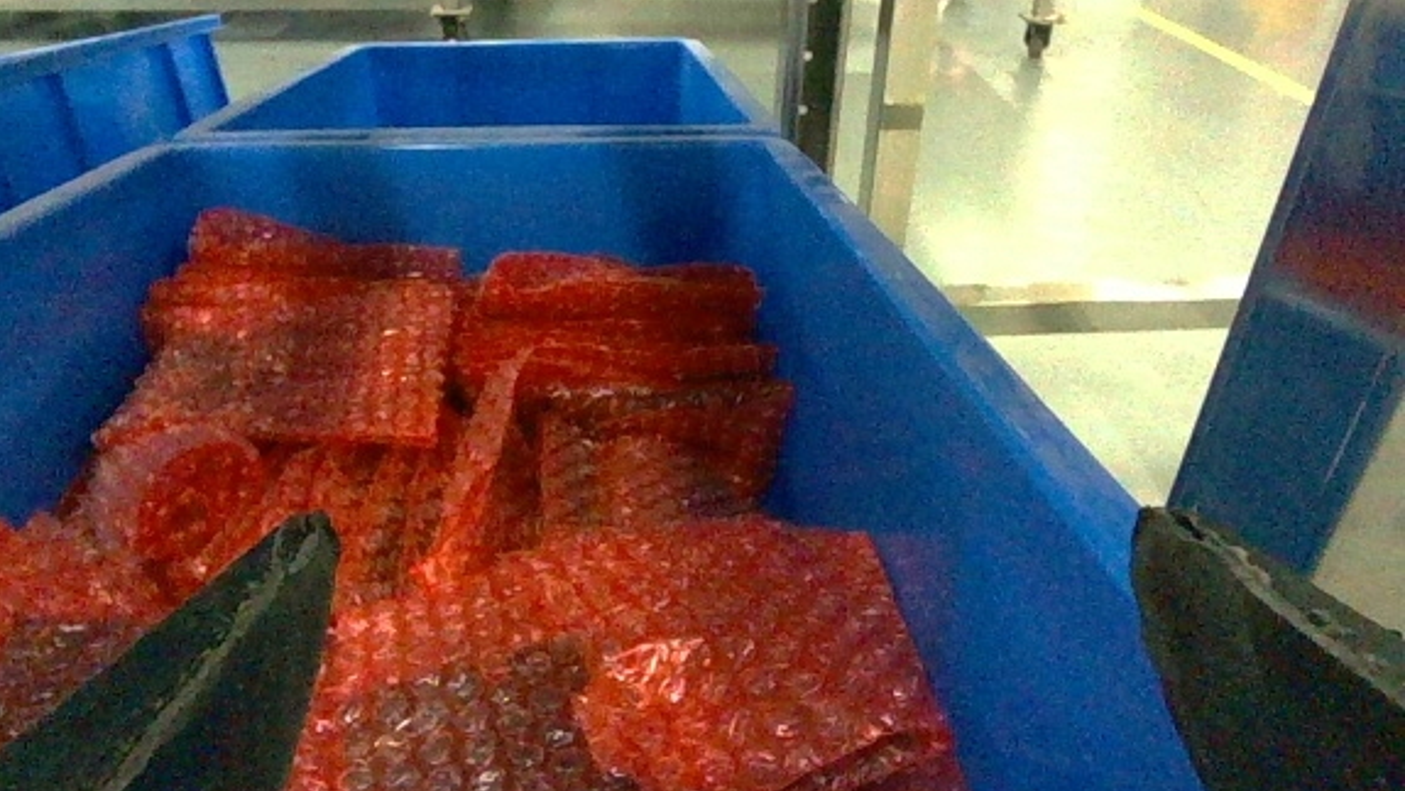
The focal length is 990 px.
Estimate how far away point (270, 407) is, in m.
0.400
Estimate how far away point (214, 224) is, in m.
0.501
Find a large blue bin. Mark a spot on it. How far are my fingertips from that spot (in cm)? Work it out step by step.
Where the fingertips would meet: pixel (726, 557), depth ≈ 10.1 cm
Large blue bin: pixel (608, 96), depth ≈ 99.9 cm
Forward = object depth − fingertip depth = 99.9 − 10.1 = 89.8 cm
Right of the fingertips ≈ -4.0 cm
Down from the fingertips ≈ -26.4 cm
Total distance = √(forward² + right² + down²) = √(89.8² + (-4.0)² + (-26.4)²) = 93.7 cm
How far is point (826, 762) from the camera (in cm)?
22.6
